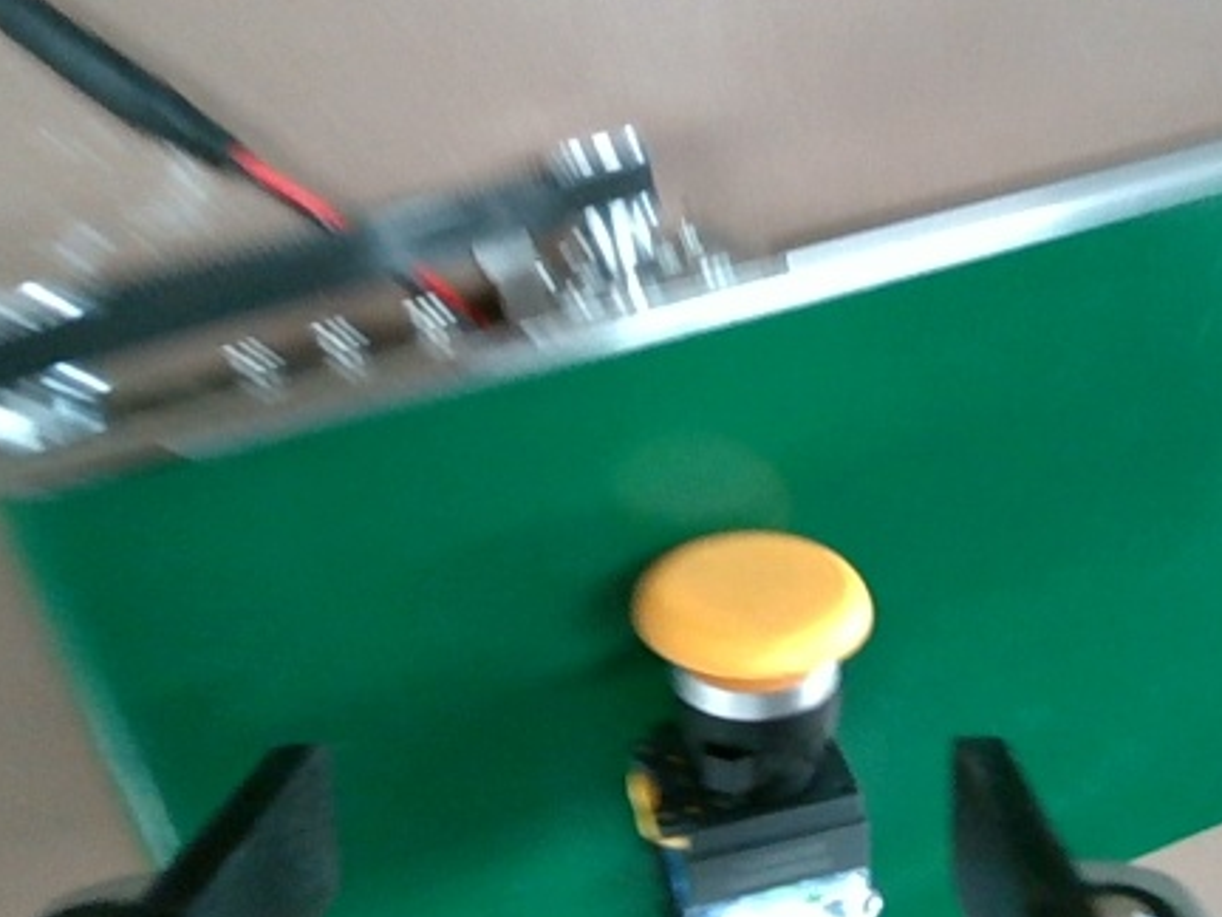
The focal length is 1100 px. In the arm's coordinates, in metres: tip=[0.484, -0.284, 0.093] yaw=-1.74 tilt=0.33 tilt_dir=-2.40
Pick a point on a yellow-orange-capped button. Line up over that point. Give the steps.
Yellow-orange-capped button: at (748, 609)
Where the gripper would land: (606, 646)
Gap right in the image ≈ 0.022 m
Gap up in the image ≈ 0.012 m
Image right, in the arm's axes = (cos(yaw), sin(yaw)) = (cos(-1.74), sin(-1.74)) = (-0.168, -0.986)
Image up, in the arm's axes = (-sin(yaw), cos(yaw)) = (0.986, -0.168)
Move = gap right × image right + gap up × image up = 0.022 × (-0.168, -0.986) + 0.012 × (0.986, -0.168) = (0.008, -0.024) m
New position = tip + move = (0.484, -0.284) + (0.008, -0.024) = (0.492, -0.308) m
Distance to move = √(0.008² + (-0.024)²) = 0.025 m
Lined up already (within 0.02 m)? 0.025 ≥ 0.02, so no
